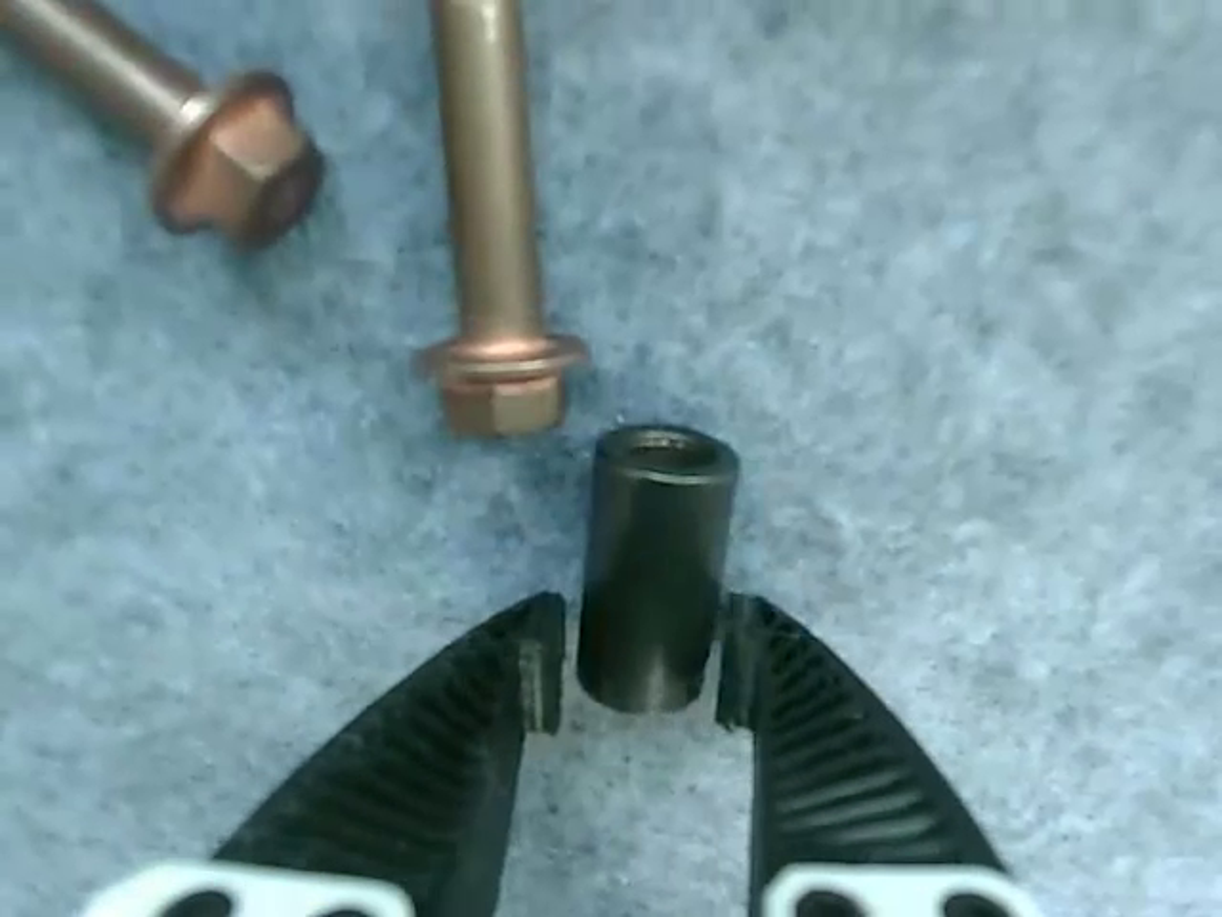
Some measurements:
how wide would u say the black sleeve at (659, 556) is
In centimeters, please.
1.7 centimetres
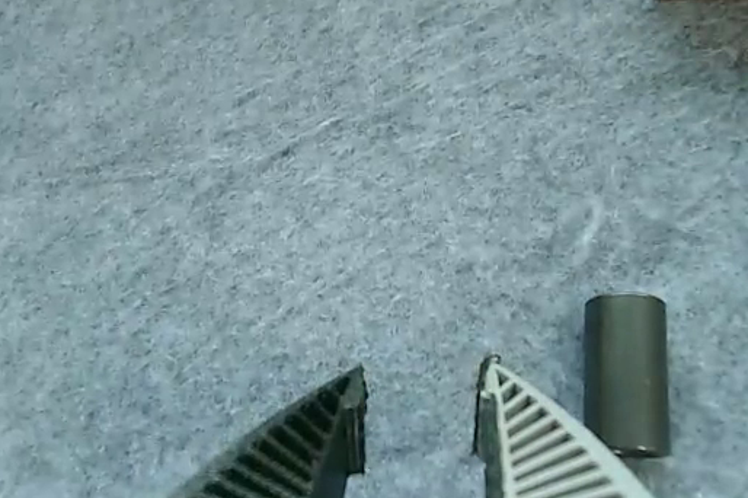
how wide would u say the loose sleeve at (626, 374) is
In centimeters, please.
1.7 centimetres
